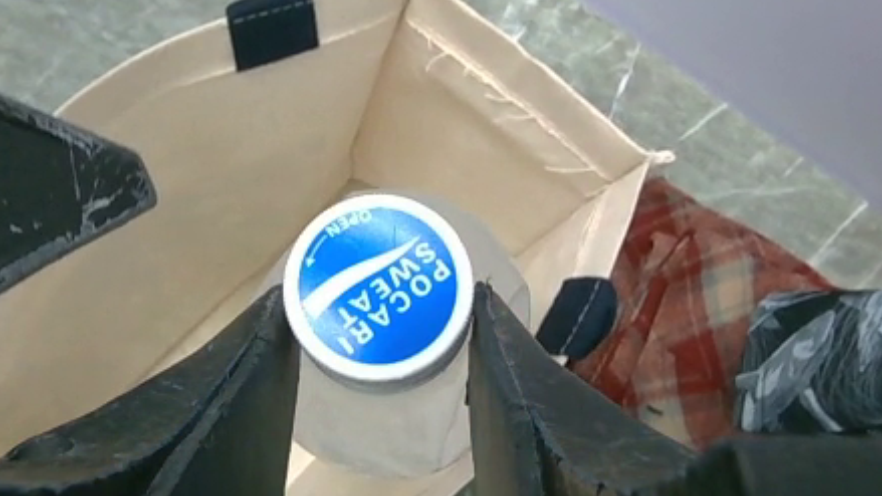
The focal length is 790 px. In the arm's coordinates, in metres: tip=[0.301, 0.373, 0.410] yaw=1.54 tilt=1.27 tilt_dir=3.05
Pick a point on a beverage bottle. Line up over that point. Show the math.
Beverage bottle: at (378, 290)
Going straight down, the gripper lands at: (383, 304)
Error right in the image ≈ -0.004 m
Error up in the image ≈ -0.004 m
Image right, in the arm's axes = (cos(yaw), sin(yaw)) = (cos(1.54), sin(1.54)) = (0.031, 1.000)
Image up, in the arm's axes = (-sin(yaw), cos(yaw)) = (-1.000, 0.031)
Move = error right × image right + error up × image up = -0.004 × (0.031, 1.000) + (-0.004) × (-1.000, 0.031) = (0.004, -0.004) m
Target = tip + move = (0.301, 0.373) + (0.004, -0.004) = (0.305, 0.369) m
Length of the move = √(0.004² + (-0.004)²) = 0.006 m
Lined up before moving (within 0.02 m)? 0.006 < 0.02, so yes
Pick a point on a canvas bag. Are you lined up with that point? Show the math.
Canvas bag: at (185, 181)
Going straight down, the gripper lands at: (383, 304)
Error right in the image ≈ -0.063 m
Error up in the image ≈ 0.118 m
Image right, in the arm's axes = (cos(yaw), sin(yaw)) = (cos(1.54), sin(1.54)) = (0.031, 1.000)
Image up, in the arm's axes = (-sin(yaw), cos(yaw)) = (-1.000, 0.031)
Move = error right × image right + error up × image up = -0.063 × (0.031, 1.000) + 0.118 × (-1.000, 0.031) = (-0.120, -0.059) m
Target = tip + move = (0.301, 0.373) + (-0.120, -0.059) = (0.181, 0.314) m
Length of the move = √((-0.120)² + (-0.059)²) = 0.134 m
Lined up (within 0.02 m)? 0.134 ≥ 0.02, so no
